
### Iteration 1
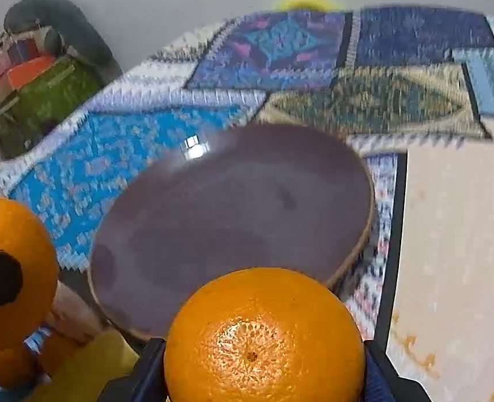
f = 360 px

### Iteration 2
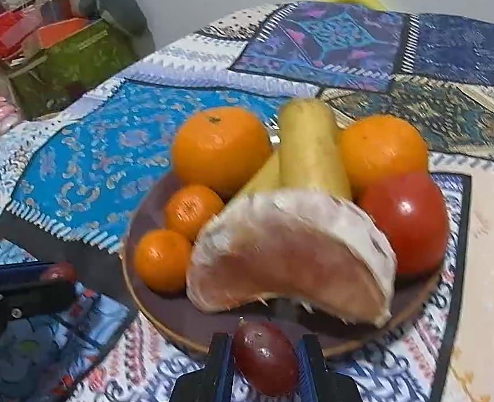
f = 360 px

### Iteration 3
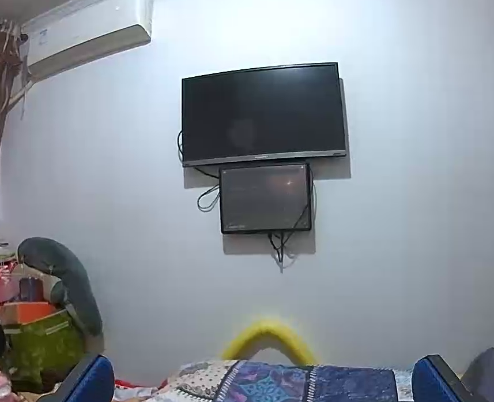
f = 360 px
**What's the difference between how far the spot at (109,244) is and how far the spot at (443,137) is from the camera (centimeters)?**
29.8

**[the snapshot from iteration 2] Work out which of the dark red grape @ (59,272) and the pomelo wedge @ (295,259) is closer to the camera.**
pomelo wedge

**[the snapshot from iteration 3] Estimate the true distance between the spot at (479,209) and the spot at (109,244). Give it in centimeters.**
183.1

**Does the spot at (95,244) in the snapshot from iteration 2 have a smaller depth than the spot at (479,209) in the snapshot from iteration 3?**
yes

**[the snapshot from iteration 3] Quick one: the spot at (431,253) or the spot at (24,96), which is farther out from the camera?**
spot at (24,96)

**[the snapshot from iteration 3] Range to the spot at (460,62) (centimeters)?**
145.5

